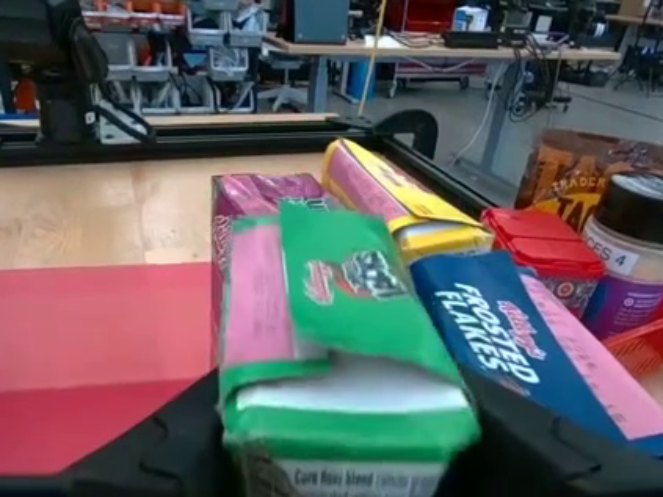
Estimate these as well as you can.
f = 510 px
Operator: Would a small pan to the left move the dark-lidded jar seen at x=648, y=228 closer to the edge of the picture?
Robot: yes
Operator: If the gripper needs to reach the dark-lidded jar seen at x=648, y=228, does it go left or right from the camera's viewpoint?
Robot: right
